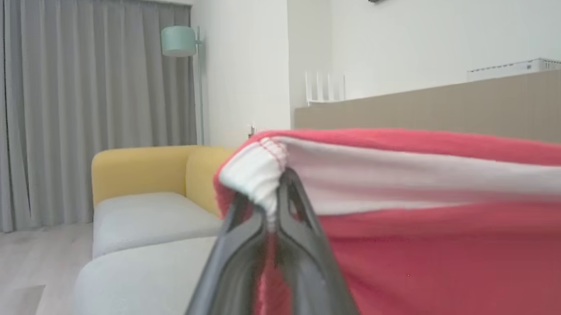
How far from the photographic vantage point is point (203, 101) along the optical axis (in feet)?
10.146

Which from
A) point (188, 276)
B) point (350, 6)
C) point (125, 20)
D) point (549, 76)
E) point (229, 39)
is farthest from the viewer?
point (125, 20)

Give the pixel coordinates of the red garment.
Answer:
(488, 291)

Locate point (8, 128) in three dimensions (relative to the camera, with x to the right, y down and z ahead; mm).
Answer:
(-2218, -233, 2694)

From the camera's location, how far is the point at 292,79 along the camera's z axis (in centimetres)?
175.1

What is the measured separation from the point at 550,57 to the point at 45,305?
6.963 ft

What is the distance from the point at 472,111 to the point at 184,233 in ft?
3.761

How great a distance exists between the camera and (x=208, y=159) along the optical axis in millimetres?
2052

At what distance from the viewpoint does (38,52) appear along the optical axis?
2.768 metres

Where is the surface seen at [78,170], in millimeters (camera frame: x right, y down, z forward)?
(-1764, 116, 2951)

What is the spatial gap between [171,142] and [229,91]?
1.117m

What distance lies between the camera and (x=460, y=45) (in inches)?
48.58

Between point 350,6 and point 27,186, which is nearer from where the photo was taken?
point 350,6

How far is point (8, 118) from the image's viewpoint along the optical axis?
2692mm

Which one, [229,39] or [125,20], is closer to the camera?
[229,39]

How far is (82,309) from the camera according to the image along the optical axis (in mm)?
899

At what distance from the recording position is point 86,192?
9.770 feet

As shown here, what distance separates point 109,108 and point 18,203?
1.074 m
